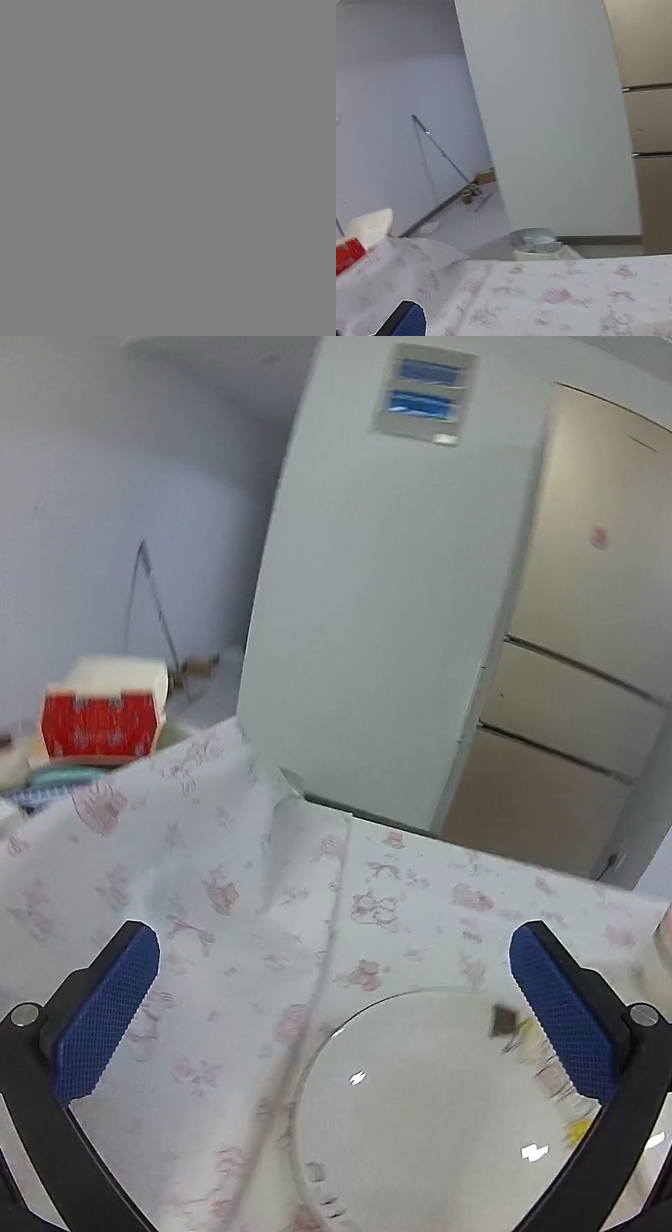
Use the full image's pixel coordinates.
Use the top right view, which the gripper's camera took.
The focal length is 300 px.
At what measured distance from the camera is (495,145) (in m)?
1.894

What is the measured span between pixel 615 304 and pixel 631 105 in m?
0.801

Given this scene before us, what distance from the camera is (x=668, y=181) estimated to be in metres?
0.981

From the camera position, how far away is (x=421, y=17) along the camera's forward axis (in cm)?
307.9

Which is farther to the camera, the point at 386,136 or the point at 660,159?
the point at 386,136

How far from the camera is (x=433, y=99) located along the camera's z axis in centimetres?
323.4

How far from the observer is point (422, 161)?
3.036 m

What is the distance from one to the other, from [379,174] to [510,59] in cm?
160.3

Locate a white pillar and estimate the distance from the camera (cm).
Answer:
(540,97), 165.6 cm

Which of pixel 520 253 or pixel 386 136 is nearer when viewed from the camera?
pixel 520 253

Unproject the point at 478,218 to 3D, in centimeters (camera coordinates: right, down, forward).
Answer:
(-23.7, 45.6, 268.2)

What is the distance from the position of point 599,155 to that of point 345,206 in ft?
6.456

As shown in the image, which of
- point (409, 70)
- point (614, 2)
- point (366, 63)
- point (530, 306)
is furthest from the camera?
point (409, 70)

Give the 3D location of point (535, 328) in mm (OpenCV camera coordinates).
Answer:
(38, 210, 350)

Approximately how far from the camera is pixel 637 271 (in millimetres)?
403

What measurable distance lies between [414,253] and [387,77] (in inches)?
105.52

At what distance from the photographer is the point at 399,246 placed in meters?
0.459

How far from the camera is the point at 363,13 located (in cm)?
244.8
